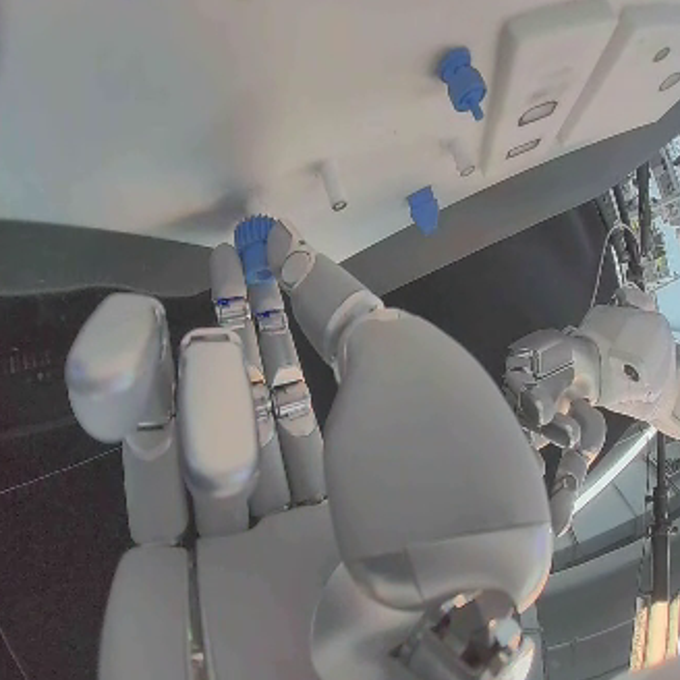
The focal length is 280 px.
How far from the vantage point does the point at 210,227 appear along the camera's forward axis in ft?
0.426

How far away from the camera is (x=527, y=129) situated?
0.121m

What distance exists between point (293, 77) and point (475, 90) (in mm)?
64

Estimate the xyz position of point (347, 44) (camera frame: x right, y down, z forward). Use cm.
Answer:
(0.2, -7.0, 6.5)

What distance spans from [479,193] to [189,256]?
0.246 metres

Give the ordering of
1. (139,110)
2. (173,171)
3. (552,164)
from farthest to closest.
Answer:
(552,164) > (173,171) > (139,110)

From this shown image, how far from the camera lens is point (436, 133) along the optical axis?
124mm

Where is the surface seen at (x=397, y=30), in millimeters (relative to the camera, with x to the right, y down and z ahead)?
(17, -75, 63)

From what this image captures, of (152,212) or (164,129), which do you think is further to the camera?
(152,212)

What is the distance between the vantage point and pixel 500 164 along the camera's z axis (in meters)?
0.161

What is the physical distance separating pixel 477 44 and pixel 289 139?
78 millimetres

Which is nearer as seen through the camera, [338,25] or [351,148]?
[338,25]

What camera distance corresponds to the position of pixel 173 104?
0.060 metres

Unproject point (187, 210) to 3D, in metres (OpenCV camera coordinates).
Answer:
(-0.068, -0.046, 0.109)

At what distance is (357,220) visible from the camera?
20.3cm

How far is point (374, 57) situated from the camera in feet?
0.236

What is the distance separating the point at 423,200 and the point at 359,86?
0.367ft

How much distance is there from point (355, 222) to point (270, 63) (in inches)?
5.69

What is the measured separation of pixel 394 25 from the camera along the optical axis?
0.062 meters

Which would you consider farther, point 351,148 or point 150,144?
point 351,148

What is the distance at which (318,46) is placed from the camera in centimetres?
6.3

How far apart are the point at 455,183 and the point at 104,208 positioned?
0.218 meters

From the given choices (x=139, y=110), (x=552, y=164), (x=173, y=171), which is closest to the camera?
(x=139, y=110)
